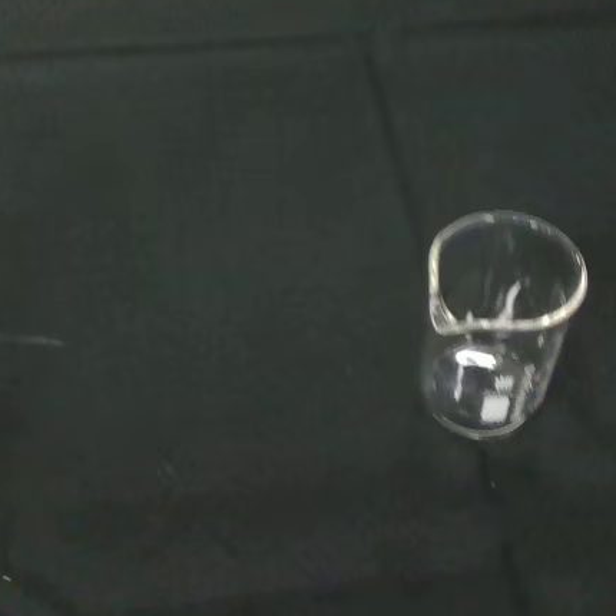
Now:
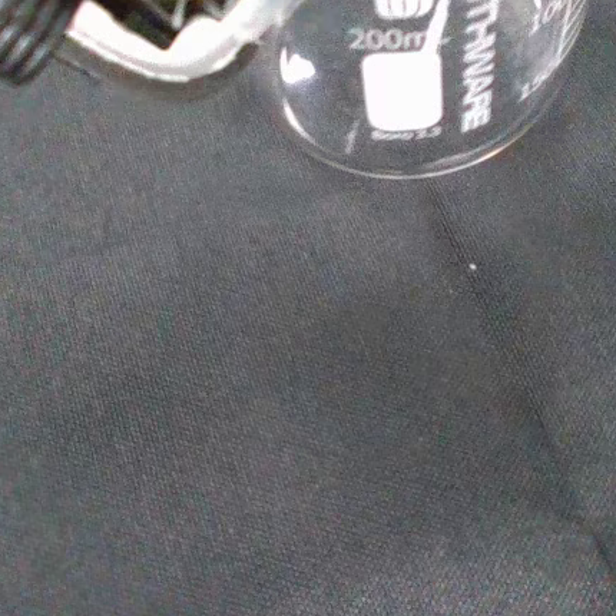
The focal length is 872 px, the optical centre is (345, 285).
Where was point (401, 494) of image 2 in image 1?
[467, 559]
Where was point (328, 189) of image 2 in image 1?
[455, 440]
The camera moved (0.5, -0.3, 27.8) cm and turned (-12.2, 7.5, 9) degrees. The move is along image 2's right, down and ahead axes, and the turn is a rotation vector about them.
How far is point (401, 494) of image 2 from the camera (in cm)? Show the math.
In image 1: (467, 559)
Lens distortion: small
Corrected for the turn = (467, 559) rotated by (12.2, -7.5, -9) degrees = (375, 351)
Parallax in y = 351 - 494 = -143 px
Pixels from centre = 351 - 285 = 66 px
Depth = (focal length * move down - pixels from centre * move ahead) / parallax = (872 * (-0.3) - 66 * 27.8) / (-143) = (-261.6 - 1834.8) / (-143) = -2096.4 / (-143) = 14.7 cm
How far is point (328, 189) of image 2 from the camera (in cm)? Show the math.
In image 1: (455, 440)
Lens distortion: small
Corrected for the turn = (455, 440) rotated by (12.2, -7.5, -9) degrees = (348, 243)
Parallax in y = 243 - 189 = 54 px
Pixels from centre = 243 - 285 = -42 px
Depth = (focal length * move down - pixels from centre * move ahead) / parallax = (872 * (-0.3) - (-42) * 27.8) / 54 = (-261.6 - (-1167.6)) / 54 = 906 / 54 = 16.8 cm
